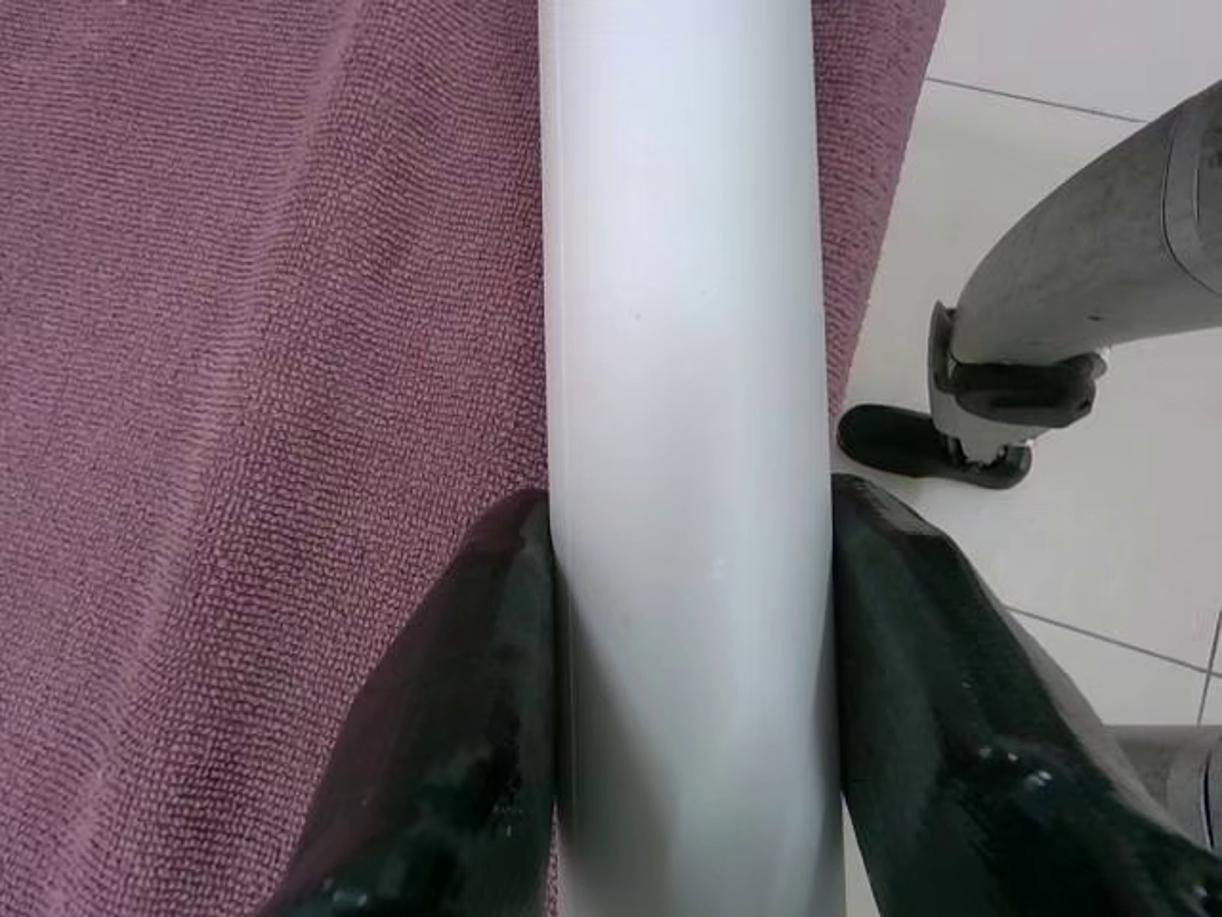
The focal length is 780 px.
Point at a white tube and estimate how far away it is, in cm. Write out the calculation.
Position in the image: (680, 199)
Endpoints: (550, 462), (825, 454)
Size in the image = sqrt((825 - 550)^2 + (462 - 454)^2) = 275 px
True size ≈ 2.9 cm
Depth = focal length * true size / size in the image = 780 * 2.9 / 275 = 8.2 cm
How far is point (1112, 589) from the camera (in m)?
0.690
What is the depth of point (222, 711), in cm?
9.9
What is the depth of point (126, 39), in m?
0.131
